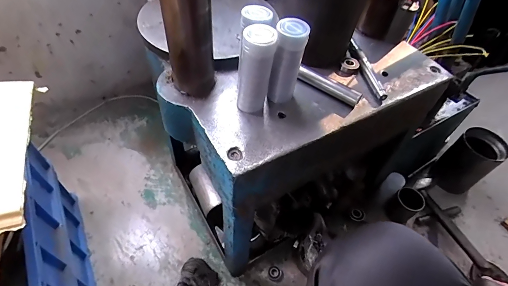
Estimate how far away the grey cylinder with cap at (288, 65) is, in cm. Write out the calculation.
Edges: (295, 17), (283, 102)
Actual size ≈ 12.2 cm
Apparent size = √((295 − 283)² + (102 − 17)²) = 86 px
Focal length ≈ 300 px
Depth = focal length × actual size ÷ apparent size = 300 × 12.2 ÷ 86 = 42.6 cm
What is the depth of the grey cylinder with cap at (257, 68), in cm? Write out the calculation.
Edges: (261, 24), (250, 113)
Actual size ≈ 12.2 cm
Apparent size = √((261 − 250)² + (113 − 24)²) = 90 px
Depth = focal length × actual size ÷ apparent size = 300 × 12.2 ÷ 90 = 40.7 cm
